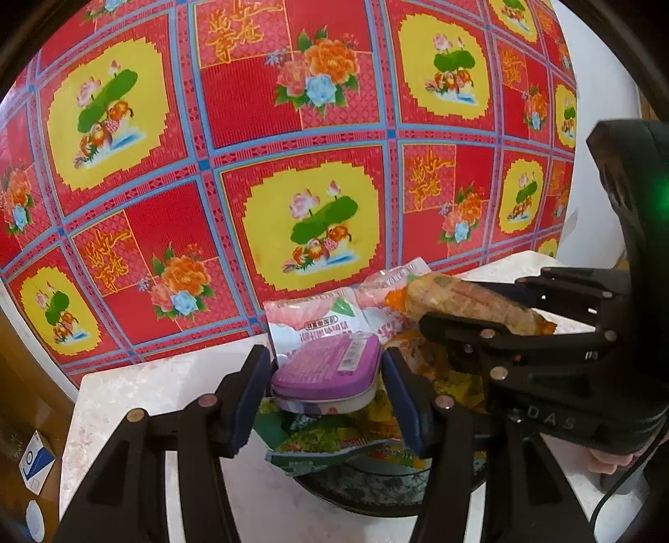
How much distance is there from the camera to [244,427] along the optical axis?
73 mm

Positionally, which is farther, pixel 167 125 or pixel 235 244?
pixel 235 244

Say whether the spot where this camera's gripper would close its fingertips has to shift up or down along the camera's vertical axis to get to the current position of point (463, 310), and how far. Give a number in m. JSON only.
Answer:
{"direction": "up", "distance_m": 0.021}

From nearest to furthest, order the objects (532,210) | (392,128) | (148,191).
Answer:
(148,191), (392,128), (532,210)

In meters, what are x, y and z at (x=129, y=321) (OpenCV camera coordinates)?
(-0.187, 0.036, 0.193)

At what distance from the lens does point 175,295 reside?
19.7 cm

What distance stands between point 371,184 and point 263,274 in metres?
0.12

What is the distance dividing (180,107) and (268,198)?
9.8 cm

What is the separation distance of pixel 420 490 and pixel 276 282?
0.629 ft

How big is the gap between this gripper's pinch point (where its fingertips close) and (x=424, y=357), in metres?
0.07

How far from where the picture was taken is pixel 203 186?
160mm

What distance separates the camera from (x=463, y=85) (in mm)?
160

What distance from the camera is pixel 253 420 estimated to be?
3.24 inches

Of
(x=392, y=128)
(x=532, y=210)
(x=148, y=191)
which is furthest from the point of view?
(x=532, y=210)

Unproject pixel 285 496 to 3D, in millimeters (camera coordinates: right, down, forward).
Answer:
(-22, 123, 110)

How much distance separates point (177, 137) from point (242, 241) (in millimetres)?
97

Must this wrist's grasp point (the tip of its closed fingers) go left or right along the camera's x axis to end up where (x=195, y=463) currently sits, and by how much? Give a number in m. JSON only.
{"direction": "left", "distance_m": 0.032}

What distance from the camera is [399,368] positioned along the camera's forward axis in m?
0.10

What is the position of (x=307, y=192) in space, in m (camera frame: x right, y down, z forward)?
(-0.012, -0.071, 0.187)

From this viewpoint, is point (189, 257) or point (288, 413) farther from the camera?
point (189, 257)

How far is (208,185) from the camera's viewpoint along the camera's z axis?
0.528ft

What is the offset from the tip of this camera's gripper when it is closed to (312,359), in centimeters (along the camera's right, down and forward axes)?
(-0.5, -0.1, -1.9)

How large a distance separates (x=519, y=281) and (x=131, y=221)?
27.3 centimetres

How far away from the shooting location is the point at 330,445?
0.10 metres

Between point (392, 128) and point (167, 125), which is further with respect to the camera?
point (392, 128)

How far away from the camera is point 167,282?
0.621ft

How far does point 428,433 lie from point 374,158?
0.631 feet
